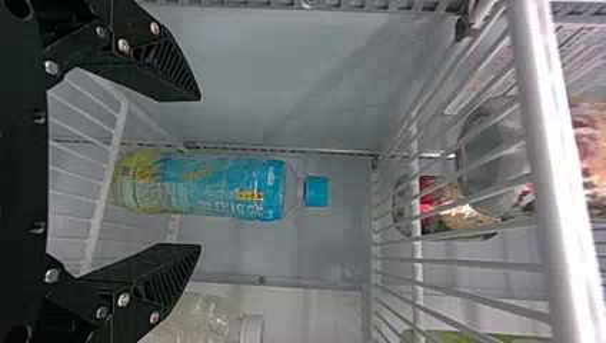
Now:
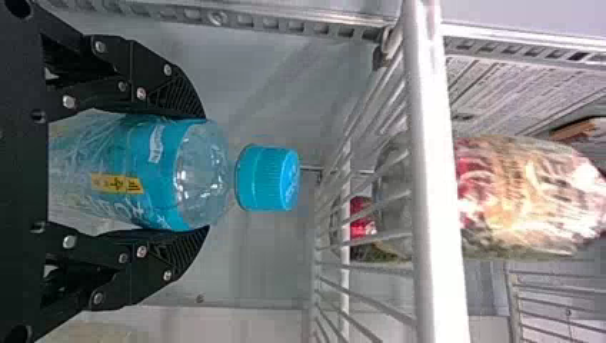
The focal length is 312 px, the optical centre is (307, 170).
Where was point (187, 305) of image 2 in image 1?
[252, 284]
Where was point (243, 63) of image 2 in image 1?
[322, 45]
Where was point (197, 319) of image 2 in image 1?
[262, 297]
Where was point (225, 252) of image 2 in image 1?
[284, 235]
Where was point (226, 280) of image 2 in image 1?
[286, 262]
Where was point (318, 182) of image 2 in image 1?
[373, 166]
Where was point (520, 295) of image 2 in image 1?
hidden
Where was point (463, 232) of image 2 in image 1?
hidden
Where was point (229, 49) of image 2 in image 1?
[312, 31]
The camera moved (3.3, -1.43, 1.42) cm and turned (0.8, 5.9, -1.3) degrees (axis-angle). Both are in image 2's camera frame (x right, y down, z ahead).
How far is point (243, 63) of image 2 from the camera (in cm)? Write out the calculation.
Match in image 1: (322, 45)
Lens distortion: small
Corrected for the turn = (322, 45) rotated by (-0.8, -5.9, 1.3) degrees = (293, 50)
Shift in x = 293 - 243 = 50 px
Pixels from centre = 293 - 307 = -14 px
Depth = (focal length * move right - pixels from centre * move ahead) / shift = (312 * 3.3 - (-14) * 1.42) / 50 = (1029.6 - (-19.88)) / 50 = 1049.48 / 50 = 21.0 cm
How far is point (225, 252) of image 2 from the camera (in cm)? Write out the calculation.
Match in image 1: (284, 235)
Lens distortion: small
Corrected for the turn = (284, 235) rotated by (-0.8, -5.9, 1.3) degrees = (250, 240)
Shift in x = 250 - 225 = 25 px
Pixels from centre = 250 - 307 = -57 px
Depth = (focal length * move right - pixels from centre * move ahead) / shift = (312 * 3.3 - (-57) * 1.42) / 25 = (1029.6 - (-80.94)) / 25 = 1110.54 / 25 = 44.4 cm
